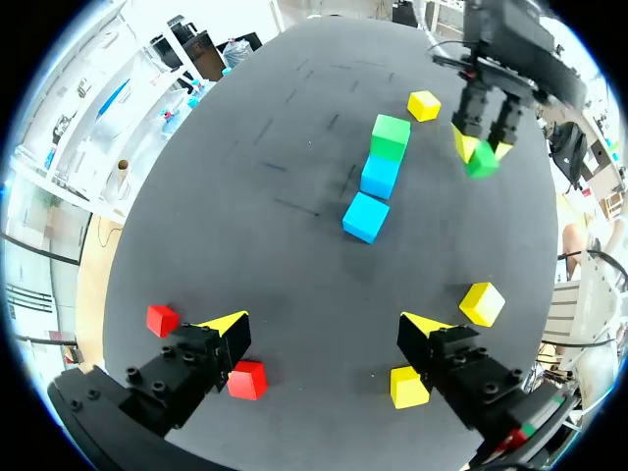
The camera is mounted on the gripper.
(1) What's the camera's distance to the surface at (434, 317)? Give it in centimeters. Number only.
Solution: 16.5
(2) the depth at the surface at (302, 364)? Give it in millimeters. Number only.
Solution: 170
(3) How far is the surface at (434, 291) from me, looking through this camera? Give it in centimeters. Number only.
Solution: 17.1
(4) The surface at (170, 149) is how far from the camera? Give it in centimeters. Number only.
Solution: 26.6
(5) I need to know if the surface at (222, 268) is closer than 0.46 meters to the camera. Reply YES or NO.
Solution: YES
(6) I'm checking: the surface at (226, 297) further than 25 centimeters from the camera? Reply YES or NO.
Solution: NO
